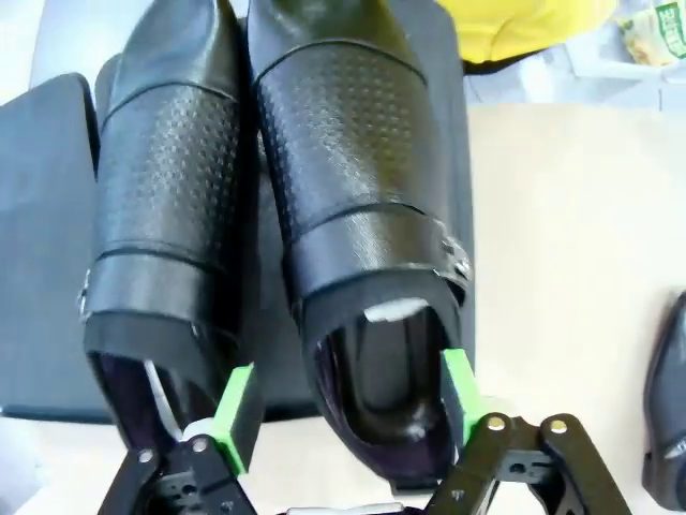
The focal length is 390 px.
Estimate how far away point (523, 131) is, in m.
0.305
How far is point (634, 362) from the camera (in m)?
0.322
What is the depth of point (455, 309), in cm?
14.2
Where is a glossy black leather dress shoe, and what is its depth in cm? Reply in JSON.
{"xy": [375, 267], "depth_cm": 12.9}
